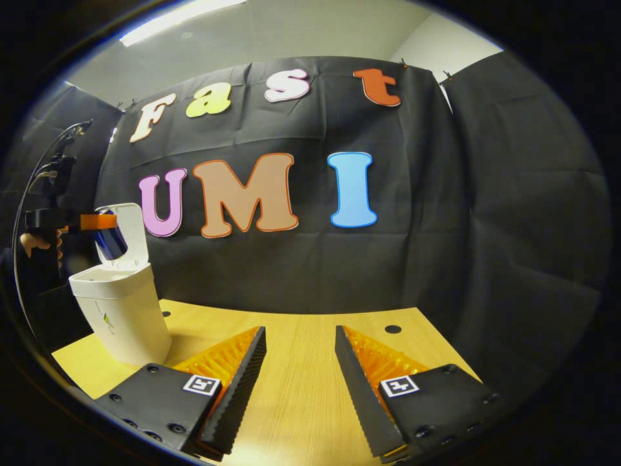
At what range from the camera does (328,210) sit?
0.701m

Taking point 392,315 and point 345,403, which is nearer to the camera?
point 345,403

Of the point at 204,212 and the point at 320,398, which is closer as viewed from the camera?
the point at 320,398

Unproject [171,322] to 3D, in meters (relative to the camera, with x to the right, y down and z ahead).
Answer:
(-0.476, 0.338, 0.553)

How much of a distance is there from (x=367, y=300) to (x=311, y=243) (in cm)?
31.4

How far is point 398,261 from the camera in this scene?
0.703m

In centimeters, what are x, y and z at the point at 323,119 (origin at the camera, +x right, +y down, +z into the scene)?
(5.5, -48.1, 69.0)

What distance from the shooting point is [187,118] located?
70.4cm

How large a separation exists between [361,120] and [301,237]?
0.555 metres

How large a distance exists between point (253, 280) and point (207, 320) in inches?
9.34

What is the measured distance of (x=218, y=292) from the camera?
2.410ft

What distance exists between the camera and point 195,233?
0.719 m

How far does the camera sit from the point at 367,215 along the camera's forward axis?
0.696 metres

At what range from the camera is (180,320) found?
0.577 m

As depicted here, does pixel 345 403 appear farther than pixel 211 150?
No

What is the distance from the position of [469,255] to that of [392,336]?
1.659 ft

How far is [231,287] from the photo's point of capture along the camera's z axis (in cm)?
73.1
